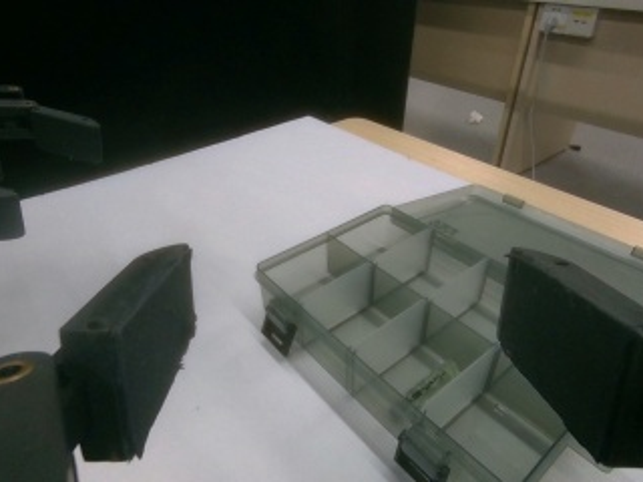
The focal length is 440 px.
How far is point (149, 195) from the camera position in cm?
45.8

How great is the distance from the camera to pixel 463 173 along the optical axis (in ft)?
1.777

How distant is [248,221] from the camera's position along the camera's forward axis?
41.7 cm

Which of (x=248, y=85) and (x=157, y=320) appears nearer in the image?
(x=157, y=320)

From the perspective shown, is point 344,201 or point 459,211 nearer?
point 459,211

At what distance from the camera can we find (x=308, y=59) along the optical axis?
48.87 inches

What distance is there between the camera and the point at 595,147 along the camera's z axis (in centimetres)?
215.5

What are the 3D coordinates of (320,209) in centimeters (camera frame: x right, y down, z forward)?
(-0.1, -3.1, 43.6)

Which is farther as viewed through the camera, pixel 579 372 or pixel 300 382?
pixel 300 382

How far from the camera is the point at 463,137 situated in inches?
89.49

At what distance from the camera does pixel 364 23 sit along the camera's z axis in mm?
1428

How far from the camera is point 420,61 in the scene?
1.944 m

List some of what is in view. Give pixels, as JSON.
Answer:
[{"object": "box", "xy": [404, 302]}]

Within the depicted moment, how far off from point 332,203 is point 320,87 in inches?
38.98

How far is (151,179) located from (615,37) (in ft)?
5.015

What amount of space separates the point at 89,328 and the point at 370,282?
0.821ft

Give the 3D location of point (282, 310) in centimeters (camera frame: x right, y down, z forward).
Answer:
(-2.5, 4.4, 27.7)

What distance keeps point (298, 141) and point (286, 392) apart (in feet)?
1.256
